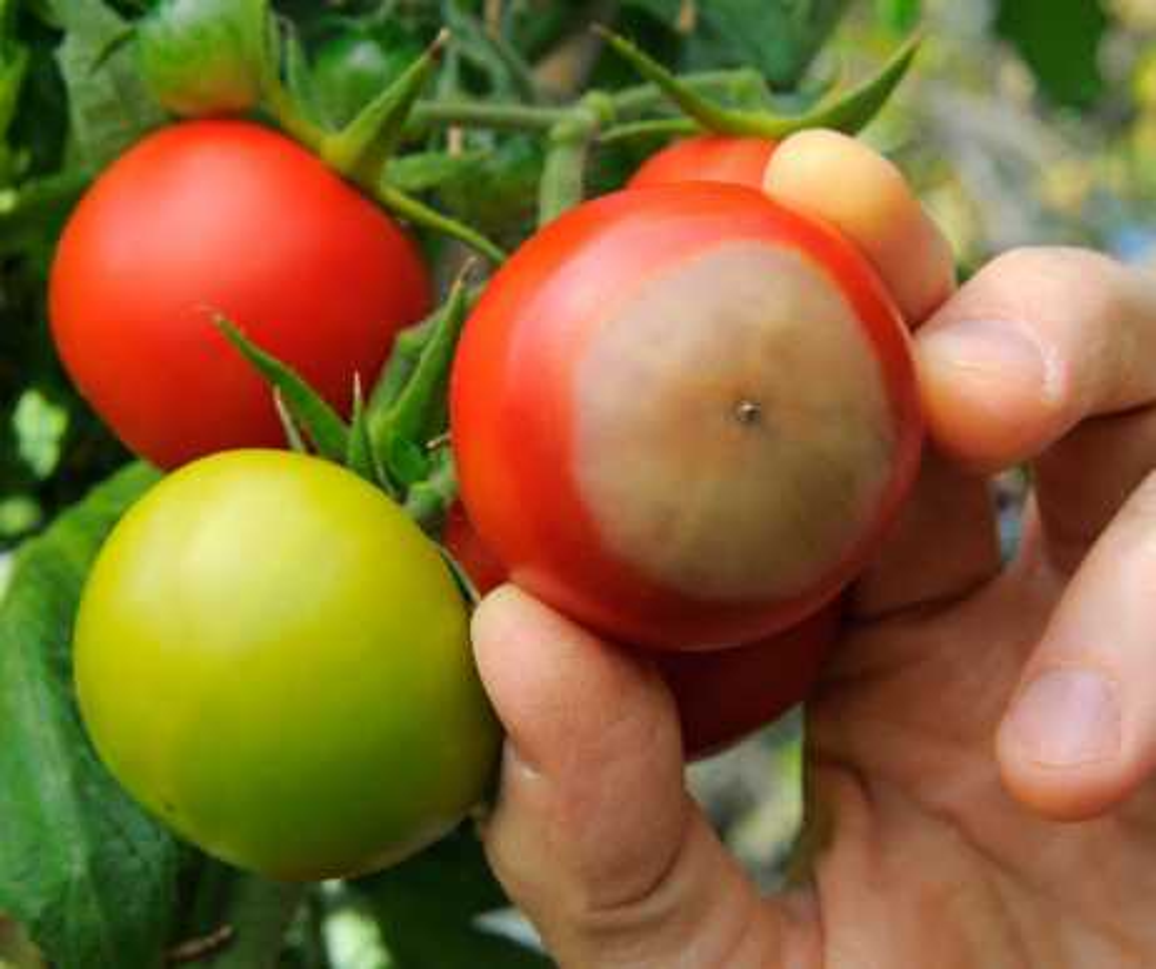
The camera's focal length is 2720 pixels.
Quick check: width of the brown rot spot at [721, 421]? 3.4 cm
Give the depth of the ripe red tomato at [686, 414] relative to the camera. 28.8 cm
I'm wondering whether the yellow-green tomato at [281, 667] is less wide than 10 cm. yes
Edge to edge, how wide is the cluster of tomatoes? 9.3 cm
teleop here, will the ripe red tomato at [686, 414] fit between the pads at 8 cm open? yes
